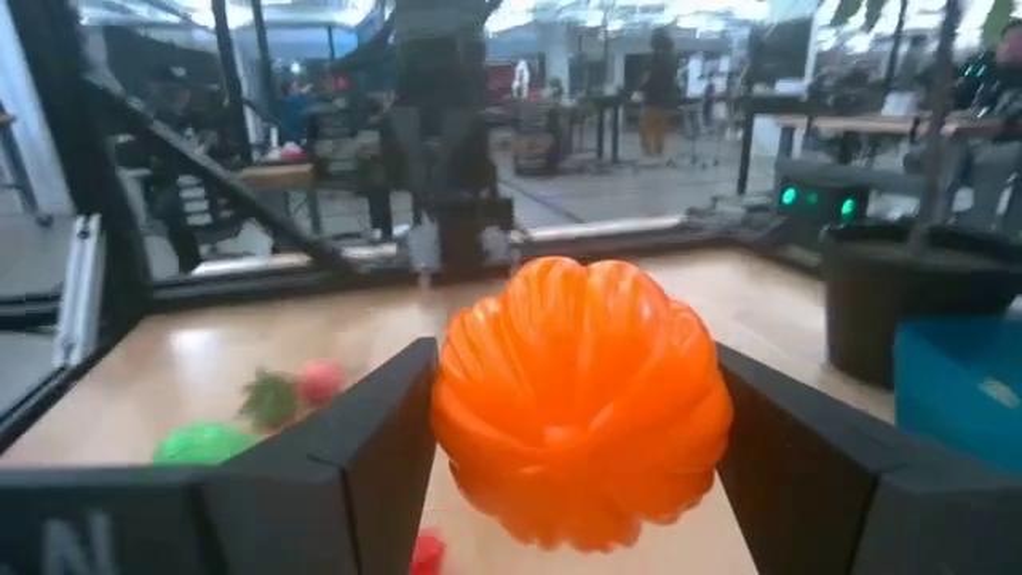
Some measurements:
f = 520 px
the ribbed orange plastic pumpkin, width Approximately 4.8 centimeters.
